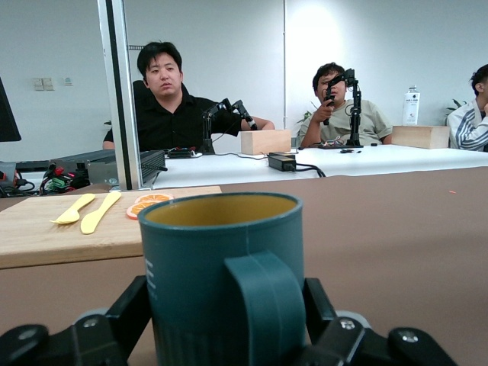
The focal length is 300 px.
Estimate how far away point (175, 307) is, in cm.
10.5
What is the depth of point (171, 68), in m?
1.33
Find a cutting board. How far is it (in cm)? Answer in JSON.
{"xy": [33, 240], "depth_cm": 32.1}
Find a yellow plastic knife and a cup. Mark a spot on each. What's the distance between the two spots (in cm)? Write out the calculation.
Yellow plastic knife: pixel (92, 219), depth ≈ 37.4 cm
Cup: pixel (224, 252), depth ≈ 9.9 cm
Difference in the image plane ≈ 18.9 cm
Depth difference = 37.4 - 9.9 = 27.5 cm
Straight-line distance = √(difference in the image plane² + depth difference²) = √(18.9² + 27.5²) = 33.4 cm
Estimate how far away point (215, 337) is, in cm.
10.2
